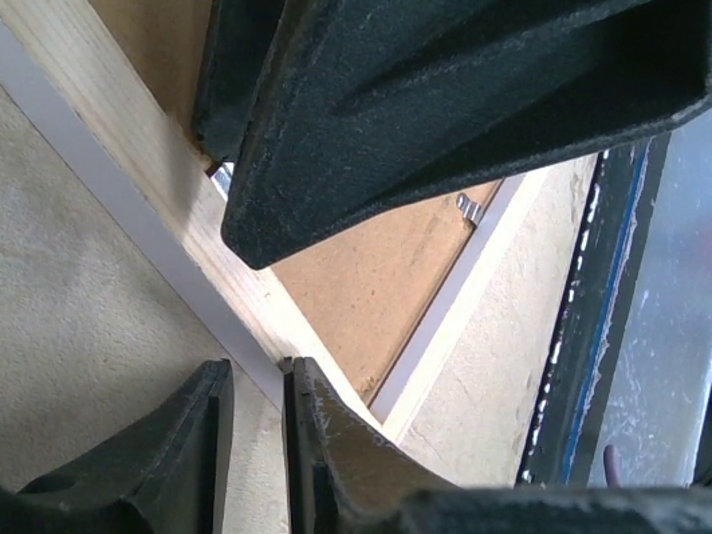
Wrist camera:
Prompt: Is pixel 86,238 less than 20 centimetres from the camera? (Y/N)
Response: Y

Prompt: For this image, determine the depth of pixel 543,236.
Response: 32.4 centimetres

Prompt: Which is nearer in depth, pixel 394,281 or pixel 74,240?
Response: Pixel 74,240

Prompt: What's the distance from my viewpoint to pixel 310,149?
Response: 9.0 centimetres

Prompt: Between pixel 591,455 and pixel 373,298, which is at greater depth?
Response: Pixel 591,455

